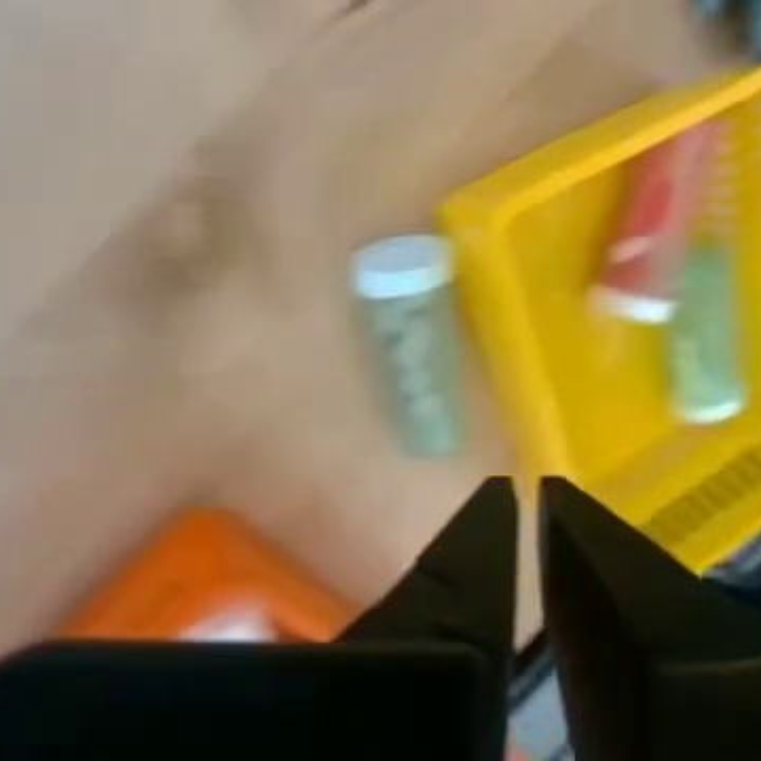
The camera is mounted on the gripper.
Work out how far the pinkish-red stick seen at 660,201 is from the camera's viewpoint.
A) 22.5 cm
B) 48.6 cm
A) 22.5 cm
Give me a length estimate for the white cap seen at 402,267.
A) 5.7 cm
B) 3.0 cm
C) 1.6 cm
B) 3.0 cm
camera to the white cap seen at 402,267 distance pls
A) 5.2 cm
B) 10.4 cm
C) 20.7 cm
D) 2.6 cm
C) 20.7 cm
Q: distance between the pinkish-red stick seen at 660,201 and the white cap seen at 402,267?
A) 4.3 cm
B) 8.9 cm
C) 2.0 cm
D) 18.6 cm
B) 8.9 cm
